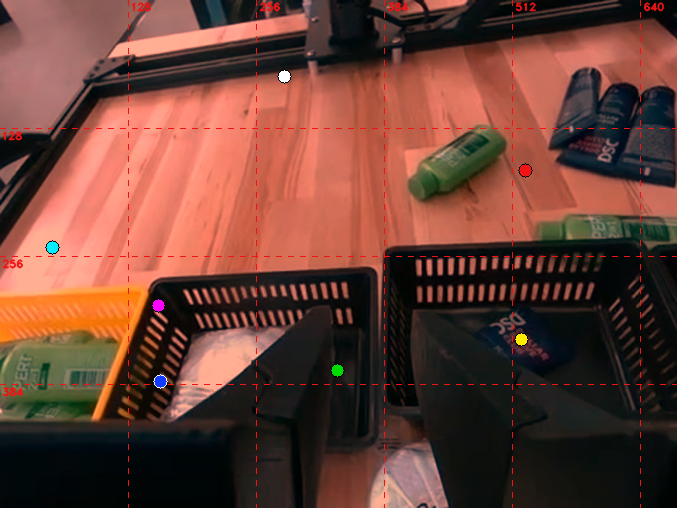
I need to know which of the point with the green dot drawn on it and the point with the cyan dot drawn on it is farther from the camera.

the point with the cyan dot drawn on it

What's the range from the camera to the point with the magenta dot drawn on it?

306 millimetres

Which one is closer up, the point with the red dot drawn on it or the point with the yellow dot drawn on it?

the point with the yellow dot drawn on it

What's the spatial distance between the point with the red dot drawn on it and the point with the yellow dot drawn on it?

186 millimetres

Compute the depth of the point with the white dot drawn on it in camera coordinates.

598 millimetres

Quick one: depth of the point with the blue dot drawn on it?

294 millimetres

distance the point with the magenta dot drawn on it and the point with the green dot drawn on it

128 millimetres

